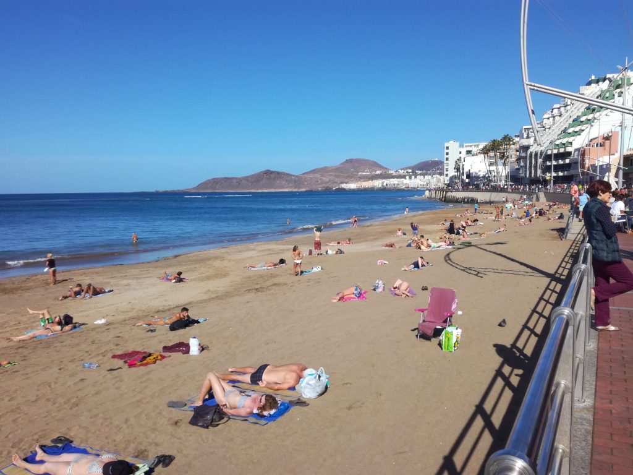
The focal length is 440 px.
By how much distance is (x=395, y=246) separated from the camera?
22.2 metres

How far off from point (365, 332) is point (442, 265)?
23.1 ft

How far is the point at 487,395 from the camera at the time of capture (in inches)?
216

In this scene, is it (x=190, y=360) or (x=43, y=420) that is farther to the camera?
(x=190, y=360)

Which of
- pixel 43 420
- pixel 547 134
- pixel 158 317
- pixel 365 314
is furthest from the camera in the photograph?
pixel 547 134

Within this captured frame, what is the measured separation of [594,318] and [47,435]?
7.47 meters

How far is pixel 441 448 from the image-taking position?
458cm

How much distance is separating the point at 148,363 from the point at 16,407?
2003mm

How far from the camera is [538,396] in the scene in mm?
1617

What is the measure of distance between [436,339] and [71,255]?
2579cm

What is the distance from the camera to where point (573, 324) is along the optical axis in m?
2.64

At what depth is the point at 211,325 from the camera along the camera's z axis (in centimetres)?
1015

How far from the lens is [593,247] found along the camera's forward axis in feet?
17.4

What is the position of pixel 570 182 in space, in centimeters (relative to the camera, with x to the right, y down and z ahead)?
(3678, -800, 6350)

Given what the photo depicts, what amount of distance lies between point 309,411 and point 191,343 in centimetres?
330

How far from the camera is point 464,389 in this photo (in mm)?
5695

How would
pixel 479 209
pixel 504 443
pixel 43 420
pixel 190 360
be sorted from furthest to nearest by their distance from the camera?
pixel 479 209 > pixel 190 360 > pixel 43 420 > pixel 504 443

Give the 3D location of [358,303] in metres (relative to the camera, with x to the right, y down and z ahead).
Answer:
(1.02, 1.58, 10.57)

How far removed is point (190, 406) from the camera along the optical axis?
20.2ft

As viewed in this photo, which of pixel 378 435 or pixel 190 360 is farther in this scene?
pixel 190 360

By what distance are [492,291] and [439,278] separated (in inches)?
89.9

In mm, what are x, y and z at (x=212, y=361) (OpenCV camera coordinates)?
(-1857, 2209, 7828)

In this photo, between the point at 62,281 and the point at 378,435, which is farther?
the point at 62,281
